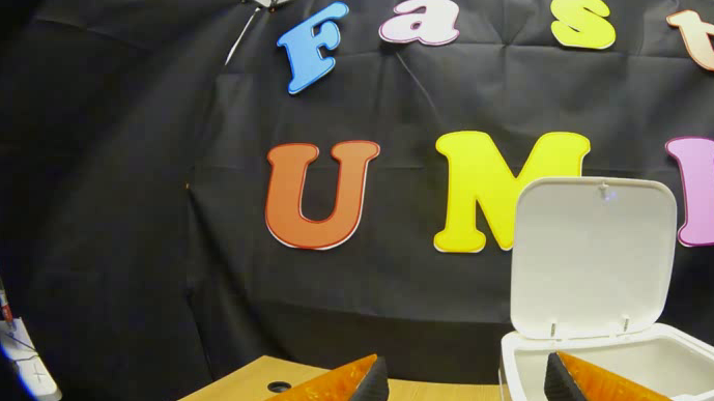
farther target (the white desktop bin at (622, 365), pixel (707, 376)):
The white desktop bin at (622, 365).
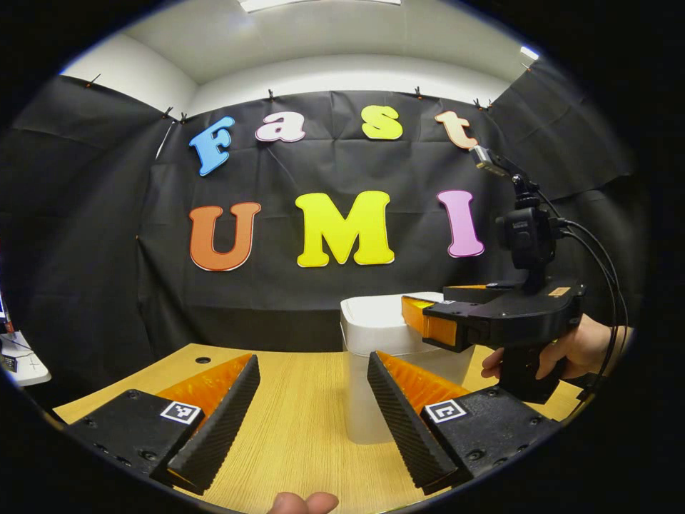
farther target (pixel (466, 273), the white garbage bin at (359, 400)):
Pixel (466, 273).
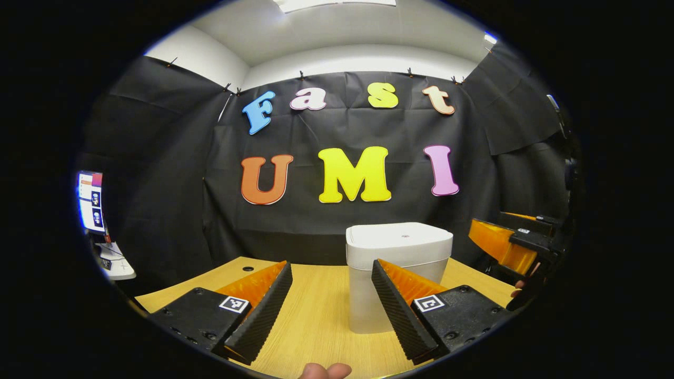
farther target (the wooden desk at (315, 310), the white desktop bin at (366, 296)):
The wooden desk.
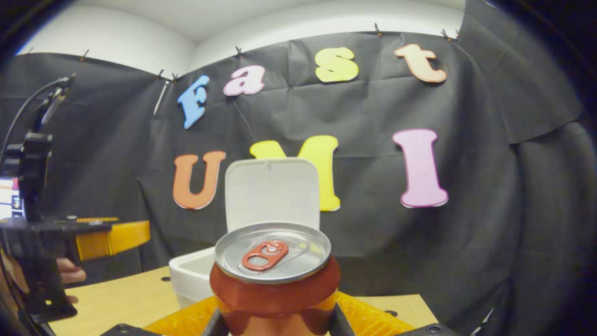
farther target (pixel (269, 40), the red pop can at (274, 302)):
Pixel (269, 40).
